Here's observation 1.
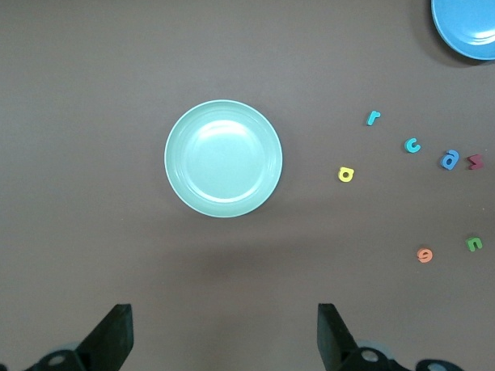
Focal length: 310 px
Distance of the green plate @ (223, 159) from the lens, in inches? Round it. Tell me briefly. Approximately 21 in.
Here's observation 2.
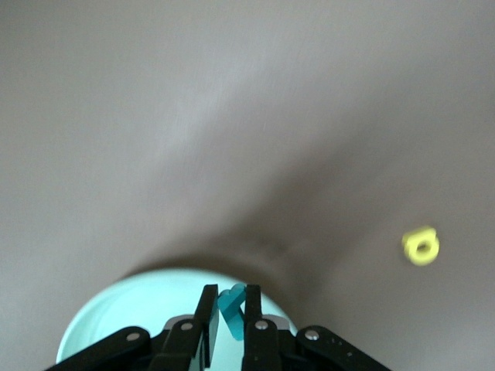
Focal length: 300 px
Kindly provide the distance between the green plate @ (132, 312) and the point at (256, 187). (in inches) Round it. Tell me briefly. 6 in
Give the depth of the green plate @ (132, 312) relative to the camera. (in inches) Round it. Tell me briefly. Maybe 9 in.
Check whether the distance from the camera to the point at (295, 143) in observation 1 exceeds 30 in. Nope
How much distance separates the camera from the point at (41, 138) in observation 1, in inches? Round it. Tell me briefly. Maybe 21 in.
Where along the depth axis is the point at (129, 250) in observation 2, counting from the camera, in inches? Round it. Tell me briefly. Maybe 9 in.
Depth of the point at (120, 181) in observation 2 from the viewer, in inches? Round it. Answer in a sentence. Its depth is about 9 in.
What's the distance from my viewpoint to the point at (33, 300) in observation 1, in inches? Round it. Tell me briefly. 23 in or so.
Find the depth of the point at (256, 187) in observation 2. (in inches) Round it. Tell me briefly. Roughly 9 in.
